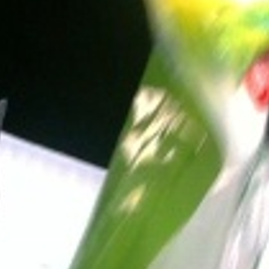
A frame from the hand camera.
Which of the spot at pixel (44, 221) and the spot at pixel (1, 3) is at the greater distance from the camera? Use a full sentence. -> Checking the spot at pixel (44, 221) against the spot at pixel (1, 3), the farther from the camera turns out to be the spot at pixel (1, 3).
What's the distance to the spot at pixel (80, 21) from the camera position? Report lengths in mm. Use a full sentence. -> The spot at pixel (80, 21) has a depth from the camera of 1157 millimetres.
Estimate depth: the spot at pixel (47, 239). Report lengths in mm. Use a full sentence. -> The spot at pixel (47, 239) lies at roughly 482 millimetres from the camera.
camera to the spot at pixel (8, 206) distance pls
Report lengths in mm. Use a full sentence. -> The depth at the spot at pixel (8, 206) is 516 millimetres.
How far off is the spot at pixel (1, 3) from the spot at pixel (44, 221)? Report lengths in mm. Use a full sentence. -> The actual distance between the spot at pixel (44, 221) and the spot at pixel (1, 3) is close to 837 millimetres.
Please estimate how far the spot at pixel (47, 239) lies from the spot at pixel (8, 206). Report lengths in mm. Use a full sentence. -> A string stretched from the spot at pixel (47, 239) to the spot at pixel (8, 206) would measure 58 millimetres.
